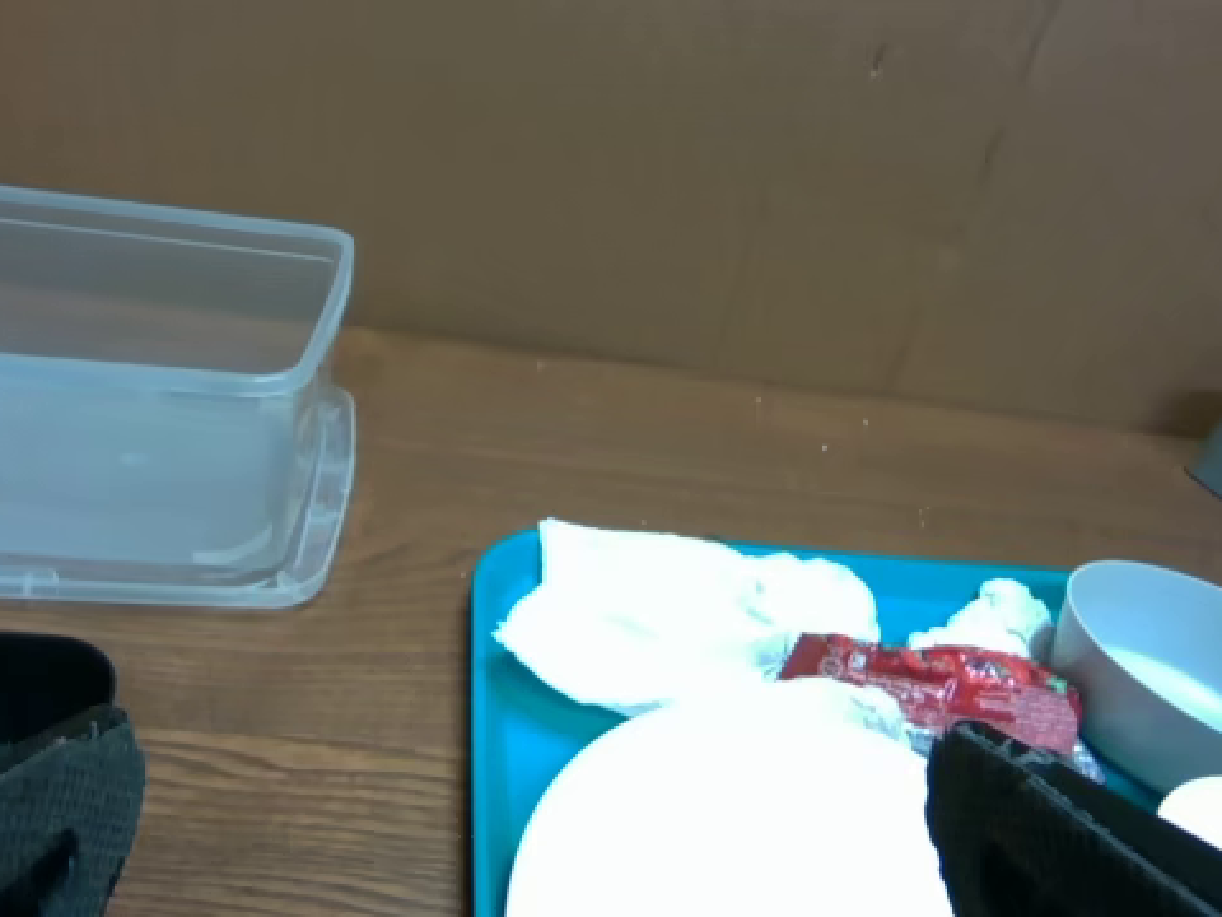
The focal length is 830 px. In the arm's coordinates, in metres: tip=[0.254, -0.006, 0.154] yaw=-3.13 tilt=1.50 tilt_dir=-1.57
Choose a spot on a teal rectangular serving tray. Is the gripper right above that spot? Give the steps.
Teal rectangular serving tray: pixel (533, 727)
Going straight down, the gripper lands: below the image
Gap right in the image ≈ 0.026 m
Gap up in the image ≈ 0.150 m
Image right, in the arm's axes = (cos(yaw), sin(yaw)) = (cos(-3.13), sin(-3.13)) = (-1.000, -0.012)
Image up, in the arm's axes = (-sin(yaw), cos(yaw)) = (0.012, -1.000)
Move = gap right × image right + gap up × image up = 0.026 × (-1.000, -0.012) + 0.150 × (0.012, -1.000) = (-0.024, -0.150) m
New position = tip + move = (0.254, -0.006) + (-0.024, -0.150) = (0.230, -0.156) m
Length of the move = √((-0.024)² + (-0.150)²) = 0.152 m
Lined up (within 0.02 m)? 0.152 ≥ 0.02, so no
